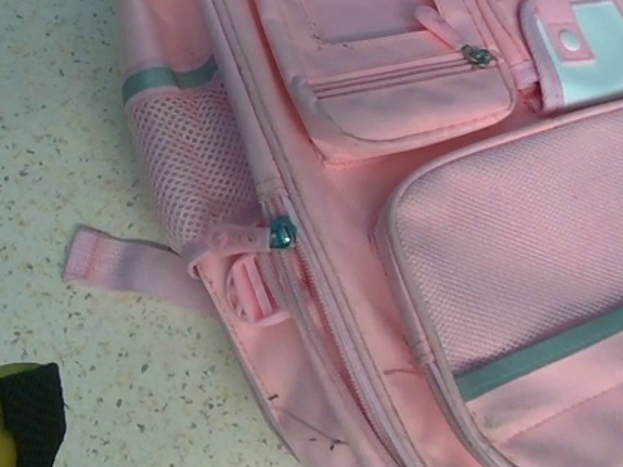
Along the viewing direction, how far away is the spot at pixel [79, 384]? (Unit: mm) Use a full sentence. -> The spot at pixel [79, 384] is at a depth of 279 millimetres.
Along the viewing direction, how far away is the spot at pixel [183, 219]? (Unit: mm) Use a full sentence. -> The spot at pixel [183, 219] is at a depth of 260 millimetres.
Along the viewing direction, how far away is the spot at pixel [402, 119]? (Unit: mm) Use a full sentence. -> The spot at pixel [402, 119] is at a depth of 253 millimetres.
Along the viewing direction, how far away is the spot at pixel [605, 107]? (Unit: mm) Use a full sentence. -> The spot at pixel [605, 107] is at a depth of 281 millimetres.
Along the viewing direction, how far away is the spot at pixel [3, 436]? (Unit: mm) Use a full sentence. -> The spot at pixel [3, 436] is at a depth of 84 millimetres.
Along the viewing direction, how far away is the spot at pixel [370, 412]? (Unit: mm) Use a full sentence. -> The spot at pixel [370, 412] is at a depth of 232 millimetres.
